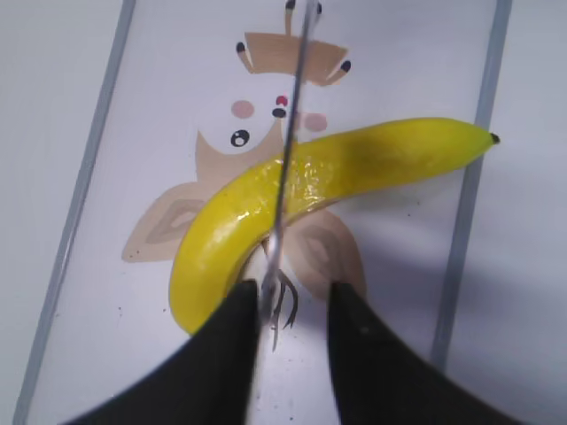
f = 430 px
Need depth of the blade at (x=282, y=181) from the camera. 21.1 cm
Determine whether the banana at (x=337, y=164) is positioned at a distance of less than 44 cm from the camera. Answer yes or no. yes
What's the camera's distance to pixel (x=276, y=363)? 23.7 cm
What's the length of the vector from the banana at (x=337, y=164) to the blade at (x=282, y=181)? 2.8 cm
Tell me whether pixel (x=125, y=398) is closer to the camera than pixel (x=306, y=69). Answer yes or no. yes
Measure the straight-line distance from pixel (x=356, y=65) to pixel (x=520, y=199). 11.2 cm
